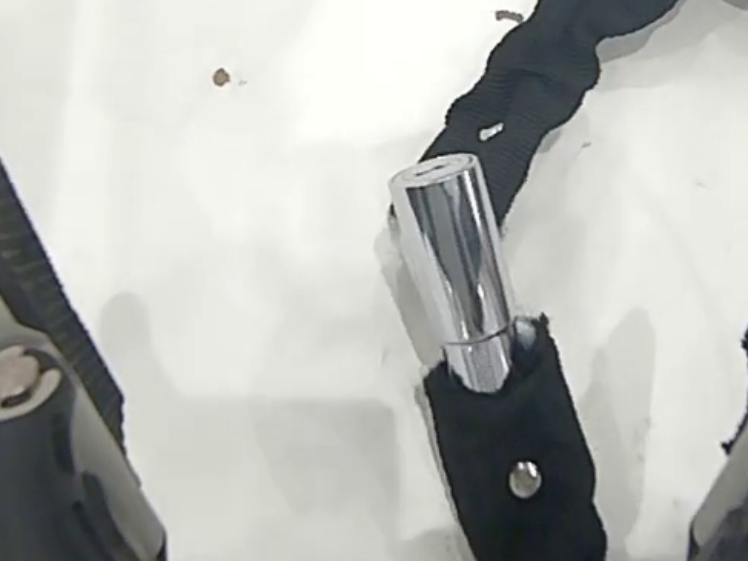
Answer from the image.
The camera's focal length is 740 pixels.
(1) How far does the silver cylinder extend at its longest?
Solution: It measures roughly 5 centimetres.
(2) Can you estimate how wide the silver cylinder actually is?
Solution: Probably around 2 centimetres.
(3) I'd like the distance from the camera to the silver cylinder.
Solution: Estimated at 14 centimetres.
